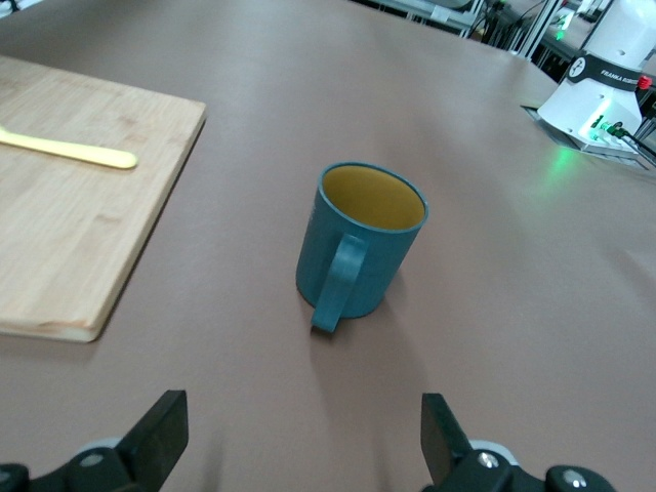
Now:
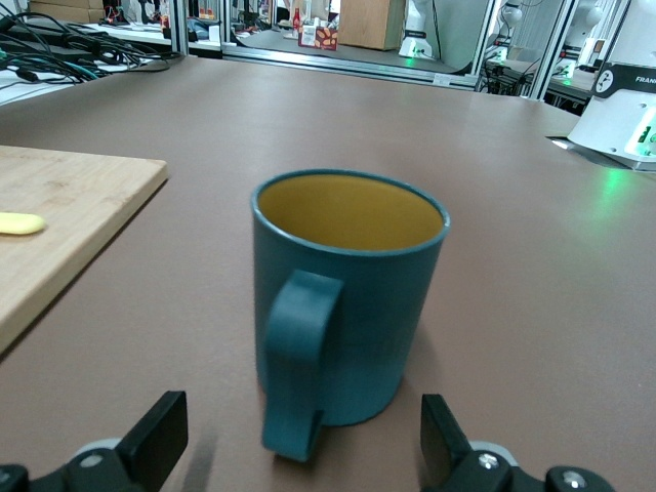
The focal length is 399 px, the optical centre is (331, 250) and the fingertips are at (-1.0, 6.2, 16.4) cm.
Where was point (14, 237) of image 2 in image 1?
[119, 170]
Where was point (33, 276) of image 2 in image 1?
[145, 203]
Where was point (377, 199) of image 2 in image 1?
[386, 187]
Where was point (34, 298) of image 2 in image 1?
[148, 223]
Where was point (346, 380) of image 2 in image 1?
[357, 293]
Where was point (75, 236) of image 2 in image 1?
[160, 172]
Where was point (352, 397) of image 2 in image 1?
[357, 303]
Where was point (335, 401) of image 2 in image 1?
[348, 304]
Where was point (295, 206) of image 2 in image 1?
[342, 189]
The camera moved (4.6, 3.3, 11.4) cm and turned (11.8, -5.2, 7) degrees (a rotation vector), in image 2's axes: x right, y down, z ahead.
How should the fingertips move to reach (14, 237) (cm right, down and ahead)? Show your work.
Match in image 1: (119, 170)
Lens distortion: small
Without the rotation = (119, 170) rotated by (-11.8, 5.2, -7) degrees = (163, 277)
Parallax in x = 163 - 14 = 149 px
Pixels from centre = 163 - 331 = -168 px
Depth = (focal length * move right - pixels from centre * move ahead) / parallax = (399 * 4.6 - (-168) * 11.4) / 149 = (1835.4 - (-1915.2)) / 149 = 3750.6 / 149 = 25.2 cm
Right of the camera ≈ -20.3 cm
Down from the camera ≈ -0.8 cm
From the fingertips = (right, down, depth) - fingertips = (-20.3, -0.8, 25.2) - (-1.0, 6.2, 16.4) = (-19.3, -7.0, 8.8) cm
Between the fingers? no
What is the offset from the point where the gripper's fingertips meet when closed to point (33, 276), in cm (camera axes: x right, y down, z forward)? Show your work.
Match in image 1: (145, 203)
Lens distortion: small
Without the rotation = (145, 203) rotated by (-11.8, 5.2, -7) degrees = (188, 306)
Parallax in x = 188 - 33 = 155 px
Pixels from centre = 188 - 331 = -143 px
Depth = (focal length * move right - pixels from centre * move ahead) / parallax = (399 * 4.6 - (-143) * 11.4) / 155 = (1835.4 - (-1630.2)) / 155 = 3465.6 / 155 = 22.4 cm
Right of the camera ≈ -17.0 cm
Down from the camera ≈ 1.5 cm
From the fingertips = (right, down, depth) - fingertips = (-17.0, 1.5, 22.4) - (-1.0, 6.2, 16.4) = (-16.0, -4.7, 6.0) cm
Between the fingers? no
